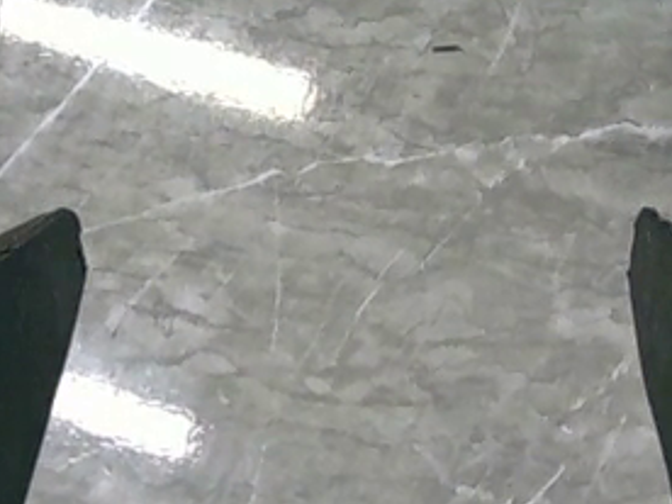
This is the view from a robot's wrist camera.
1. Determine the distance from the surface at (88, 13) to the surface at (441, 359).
0.194 metres
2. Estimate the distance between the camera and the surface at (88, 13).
0.380 metres
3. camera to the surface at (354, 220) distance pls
0.365 metres
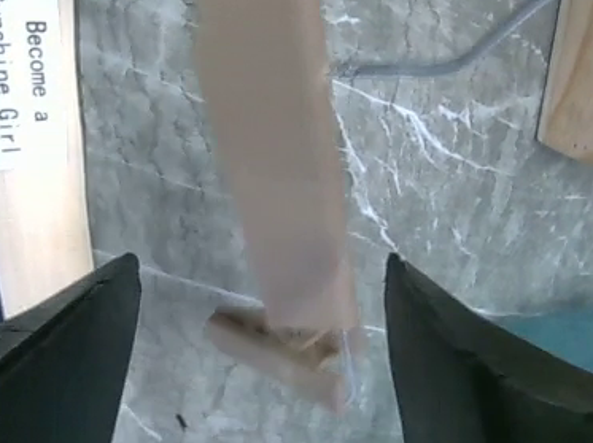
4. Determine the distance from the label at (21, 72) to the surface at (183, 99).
0.059 metres
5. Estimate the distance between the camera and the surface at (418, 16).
0.260 metres
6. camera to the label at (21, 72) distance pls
0.204 metres
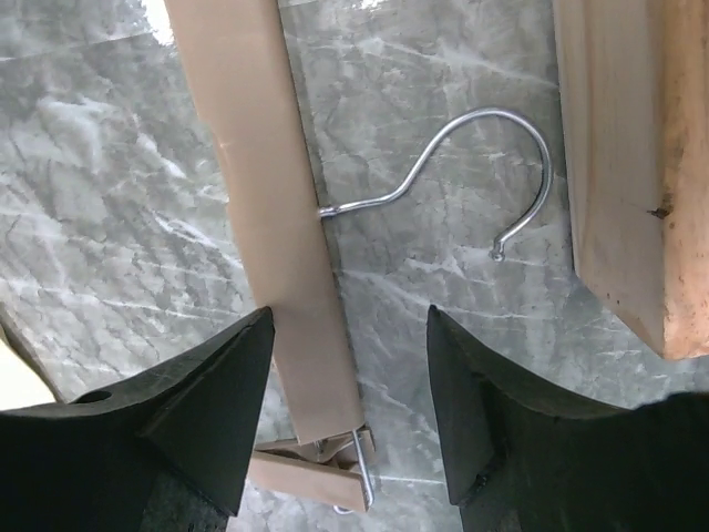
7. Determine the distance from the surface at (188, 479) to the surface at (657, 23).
0.125 metres
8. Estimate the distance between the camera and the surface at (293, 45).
0.129 metres
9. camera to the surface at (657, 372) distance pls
0.187 metres
